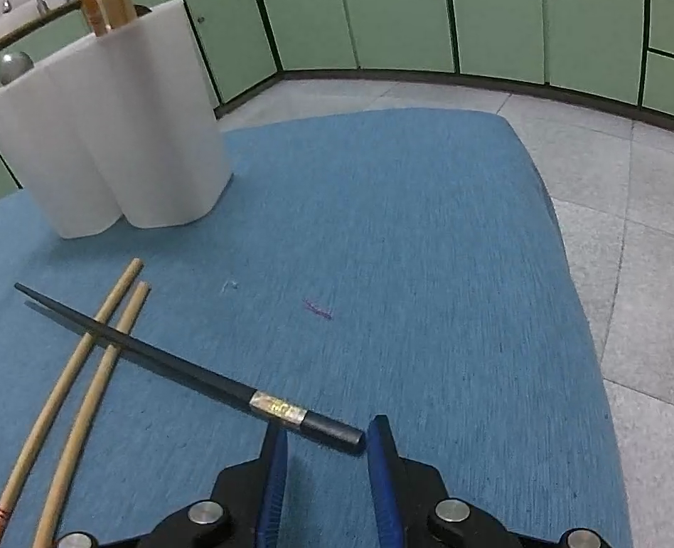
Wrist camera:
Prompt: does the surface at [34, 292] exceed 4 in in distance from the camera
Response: yes

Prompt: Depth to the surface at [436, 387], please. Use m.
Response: 0.141

